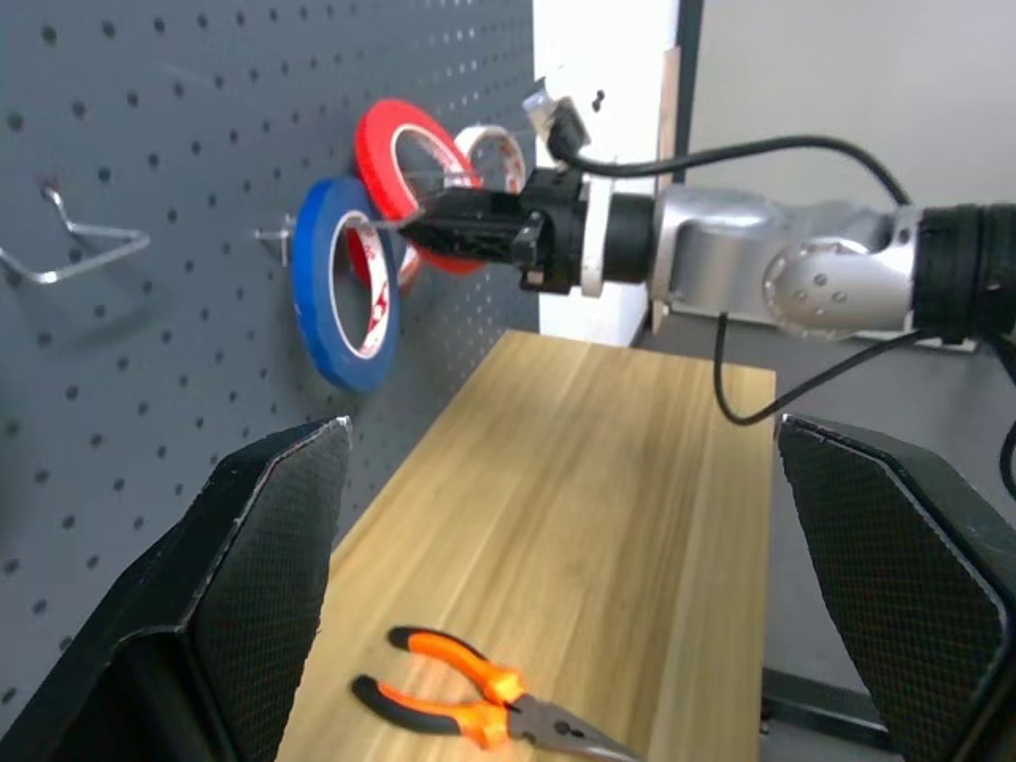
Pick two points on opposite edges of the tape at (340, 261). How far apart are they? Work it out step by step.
Real size ~ 12.3 cm
Edge pixels: (330, 179), (358, 390)
Size in the image = sqrt((358 - 330)**2 + (390 - 179)**2) = 213 px
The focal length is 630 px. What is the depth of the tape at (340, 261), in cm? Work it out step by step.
Distance = focal length * real size / size in the image = 630 * 12.3 / 213 = 36.4 cm
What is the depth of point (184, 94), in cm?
26.5
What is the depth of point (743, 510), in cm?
46.6
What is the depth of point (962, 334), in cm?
29.4
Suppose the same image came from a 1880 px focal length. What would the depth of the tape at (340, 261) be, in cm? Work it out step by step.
Distance = focal length * real size / size in the image = 1880 * 12.3 / 213 = 108.6 cm
